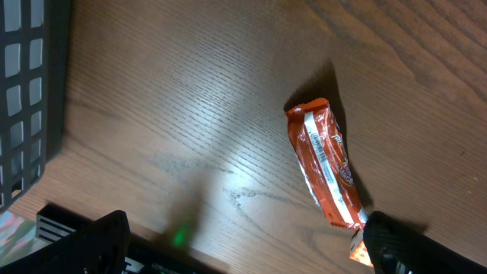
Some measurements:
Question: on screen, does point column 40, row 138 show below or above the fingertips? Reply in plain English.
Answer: Point column 40, row 138 appears above the fingertips in the picture.

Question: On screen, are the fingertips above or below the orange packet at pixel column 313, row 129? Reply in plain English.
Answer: In the image, the fingertips are below the orange packet at pixel column 313, row 129.

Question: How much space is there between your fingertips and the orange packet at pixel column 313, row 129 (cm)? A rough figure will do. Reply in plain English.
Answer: About 16cm from the orange packet at pixel column 313, row 129.

